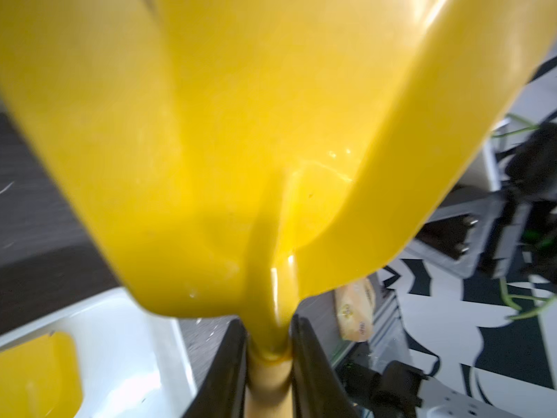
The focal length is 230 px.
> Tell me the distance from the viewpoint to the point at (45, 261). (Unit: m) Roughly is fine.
0.21 m.
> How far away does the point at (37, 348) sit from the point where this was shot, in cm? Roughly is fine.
19 cm.
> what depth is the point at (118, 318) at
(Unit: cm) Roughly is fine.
24 cm.
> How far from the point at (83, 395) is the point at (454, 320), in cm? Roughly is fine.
80 cm.
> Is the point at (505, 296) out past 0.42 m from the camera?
Yep.
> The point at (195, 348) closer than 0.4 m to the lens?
Yep.
